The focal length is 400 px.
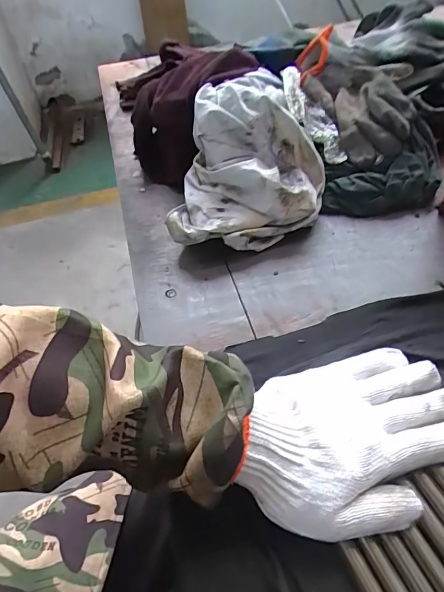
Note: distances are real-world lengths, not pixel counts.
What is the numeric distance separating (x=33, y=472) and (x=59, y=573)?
168 mm

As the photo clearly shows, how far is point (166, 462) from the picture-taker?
9.46 inches

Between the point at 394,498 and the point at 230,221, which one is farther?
the point at 230,221

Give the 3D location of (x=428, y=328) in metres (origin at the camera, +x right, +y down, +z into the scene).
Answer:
(0.194, 0.030, 0.381)

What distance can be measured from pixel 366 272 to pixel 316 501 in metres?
0.262

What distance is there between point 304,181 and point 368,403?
0.266m

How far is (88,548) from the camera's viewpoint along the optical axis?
347 millimetres

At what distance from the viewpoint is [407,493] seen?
0.264 m

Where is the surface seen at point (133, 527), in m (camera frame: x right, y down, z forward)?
(-0.078, 0.206, 0.360)

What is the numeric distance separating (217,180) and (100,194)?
119.7 centimetres

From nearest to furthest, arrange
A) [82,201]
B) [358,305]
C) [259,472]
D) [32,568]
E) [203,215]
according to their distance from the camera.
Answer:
[259,472], [32,568], [358,305], [203,215], [82,201]

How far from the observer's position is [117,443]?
23.6 centimetres

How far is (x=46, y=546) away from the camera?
1.124 ft

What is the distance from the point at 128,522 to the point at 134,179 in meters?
0.426

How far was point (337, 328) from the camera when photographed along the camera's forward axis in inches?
15.30

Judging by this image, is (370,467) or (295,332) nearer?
(370,467)

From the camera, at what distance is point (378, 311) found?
399mm

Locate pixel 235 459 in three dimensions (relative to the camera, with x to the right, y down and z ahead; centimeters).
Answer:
(0.8, 9.4, 23.2)

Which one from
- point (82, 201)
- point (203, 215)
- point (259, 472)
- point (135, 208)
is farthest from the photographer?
point (82, 201)

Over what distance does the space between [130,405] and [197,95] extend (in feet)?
1.288

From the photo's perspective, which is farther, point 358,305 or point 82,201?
point 82,201

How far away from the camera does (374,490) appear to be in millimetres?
264

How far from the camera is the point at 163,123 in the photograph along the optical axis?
57.4 cm
